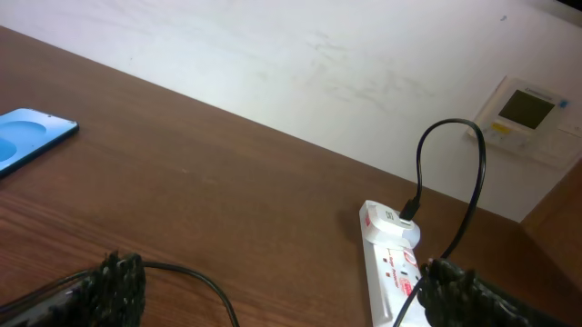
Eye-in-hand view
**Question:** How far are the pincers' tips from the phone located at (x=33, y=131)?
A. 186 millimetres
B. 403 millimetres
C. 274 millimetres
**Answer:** B.

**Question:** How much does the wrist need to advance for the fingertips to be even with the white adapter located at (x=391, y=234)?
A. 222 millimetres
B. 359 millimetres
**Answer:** A.

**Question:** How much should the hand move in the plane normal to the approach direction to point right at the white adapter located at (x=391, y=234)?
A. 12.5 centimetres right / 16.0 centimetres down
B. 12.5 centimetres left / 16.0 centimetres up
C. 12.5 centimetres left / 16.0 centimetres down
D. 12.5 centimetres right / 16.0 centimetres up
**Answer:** A.

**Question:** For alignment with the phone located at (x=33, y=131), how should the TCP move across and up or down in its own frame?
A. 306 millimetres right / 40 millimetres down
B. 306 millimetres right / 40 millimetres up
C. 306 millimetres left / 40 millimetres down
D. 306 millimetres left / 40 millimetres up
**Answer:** C.

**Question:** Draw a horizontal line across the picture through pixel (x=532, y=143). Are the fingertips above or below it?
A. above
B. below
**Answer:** B.

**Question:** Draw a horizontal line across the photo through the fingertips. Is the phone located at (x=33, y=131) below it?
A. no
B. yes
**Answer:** A.

